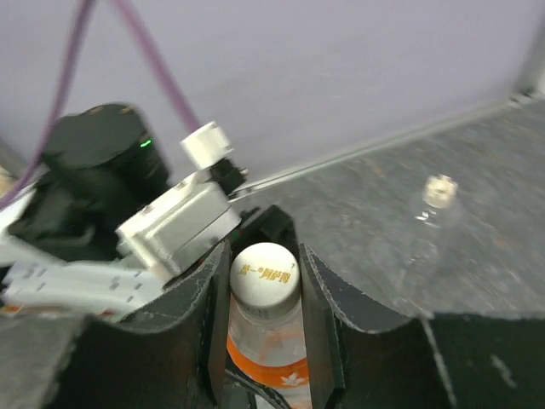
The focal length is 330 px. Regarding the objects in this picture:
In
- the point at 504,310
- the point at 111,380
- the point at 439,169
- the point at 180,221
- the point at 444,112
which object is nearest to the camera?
the point at 111,380

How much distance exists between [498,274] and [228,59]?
545 mm

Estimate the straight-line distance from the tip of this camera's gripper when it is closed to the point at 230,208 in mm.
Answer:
28

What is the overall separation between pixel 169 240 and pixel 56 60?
1.638 feet

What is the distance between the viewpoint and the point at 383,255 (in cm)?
56.2

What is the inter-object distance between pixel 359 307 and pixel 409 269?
0.510 metres

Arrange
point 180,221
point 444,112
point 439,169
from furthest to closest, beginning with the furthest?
point 444,112 > point 439,169 > point 180,221

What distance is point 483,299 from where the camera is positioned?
0.489m

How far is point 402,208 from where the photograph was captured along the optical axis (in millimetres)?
606

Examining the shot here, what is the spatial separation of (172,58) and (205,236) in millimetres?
465

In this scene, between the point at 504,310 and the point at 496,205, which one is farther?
the point at 496,205

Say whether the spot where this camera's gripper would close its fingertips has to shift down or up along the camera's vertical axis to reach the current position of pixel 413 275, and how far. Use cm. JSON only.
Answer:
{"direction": "down", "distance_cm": 9.2}

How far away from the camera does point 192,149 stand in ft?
0.542

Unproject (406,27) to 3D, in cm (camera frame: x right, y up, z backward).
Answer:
(23.6, 30.9, -57.3)

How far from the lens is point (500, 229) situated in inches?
21.39

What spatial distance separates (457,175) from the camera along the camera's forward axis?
2.032ft

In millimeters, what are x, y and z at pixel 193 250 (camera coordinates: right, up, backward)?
(-35, -21, -150)

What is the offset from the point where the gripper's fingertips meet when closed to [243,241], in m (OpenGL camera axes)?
(-0.015, -0.001, -0.050)

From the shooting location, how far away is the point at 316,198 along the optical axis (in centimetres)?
66.1

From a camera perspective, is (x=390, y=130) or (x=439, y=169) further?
(x=390, y=130)

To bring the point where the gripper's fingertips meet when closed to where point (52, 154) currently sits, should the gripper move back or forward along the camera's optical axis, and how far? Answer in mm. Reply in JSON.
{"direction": "forward", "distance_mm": 53}

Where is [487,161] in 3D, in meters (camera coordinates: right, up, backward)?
(0.408, 0.083, -0.622)

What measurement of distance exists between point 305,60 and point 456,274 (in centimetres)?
43.3

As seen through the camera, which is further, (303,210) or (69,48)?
(303,210)

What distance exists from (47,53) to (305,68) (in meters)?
0.404

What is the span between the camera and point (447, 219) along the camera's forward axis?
1.384 ft

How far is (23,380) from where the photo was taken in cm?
3.0
